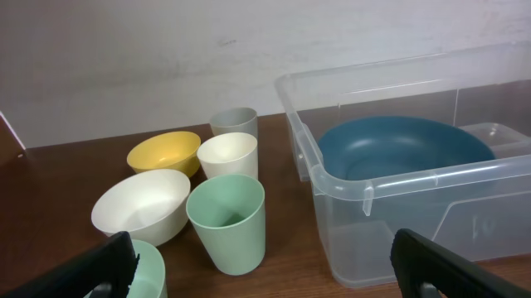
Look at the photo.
1. Where should a highlight box go to cover the blue bowl at (375, 147), left or right?
A) left B) right
B) right
2. For the green cup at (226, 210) to stay on its side of the gripper but get farther away, must it move left or right in the camera's view?
A) left B) right
A) left
3. To measure how far the green cup is from the gripper, holding the tape's zero end at the gripper, which way would the tape run as seen from the camera, left or right?
A) right B) left
B) left
4. In a horizontally flipped, selfie-style version of this photo, is the blue bowl at (375, 147) on the right or left?
A) right B) left
B) left
